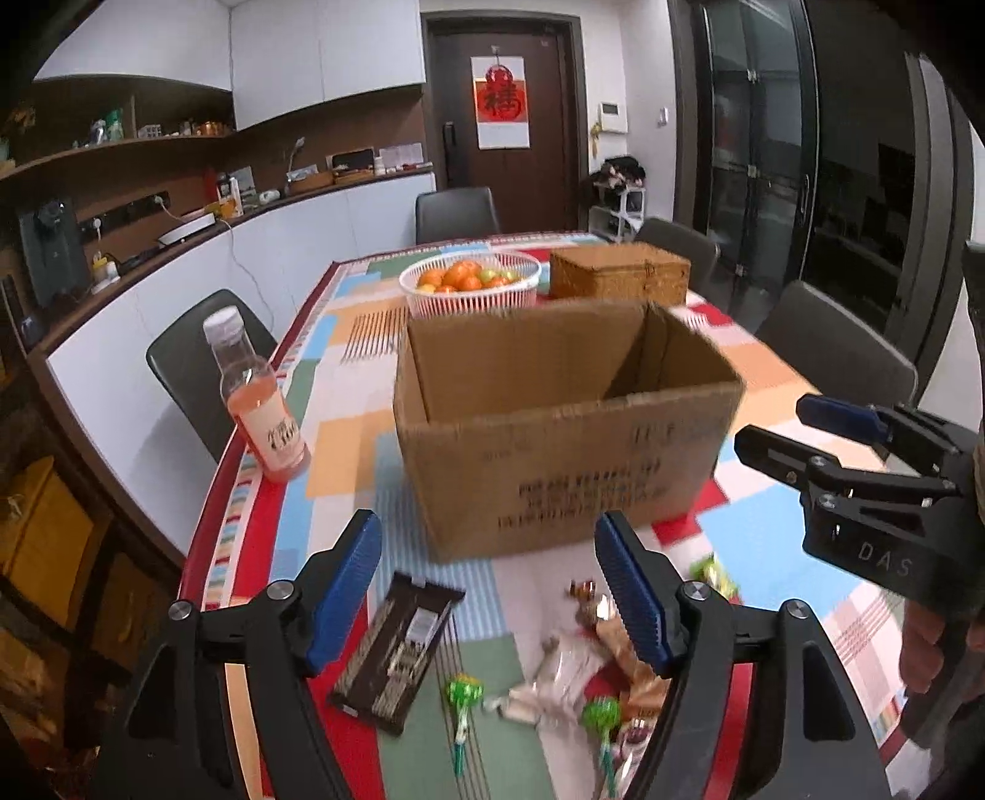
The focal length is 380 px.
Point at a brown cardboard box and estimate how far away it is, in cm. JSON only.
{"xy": [554, 425], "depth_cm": 20.8}
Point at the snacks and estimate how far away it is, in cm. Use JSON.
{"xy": [560, 673], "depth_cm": 19.9}
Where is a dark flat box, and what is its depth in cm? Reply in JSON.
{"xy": [398, 653], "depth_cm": 22.5}
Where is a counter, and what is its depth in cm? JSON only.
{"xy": [344, 181], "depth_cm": 161.8}
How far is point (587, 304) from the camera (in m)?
0.322
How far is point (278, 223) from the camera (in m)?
1.586
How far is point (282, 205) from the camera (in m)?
1.535
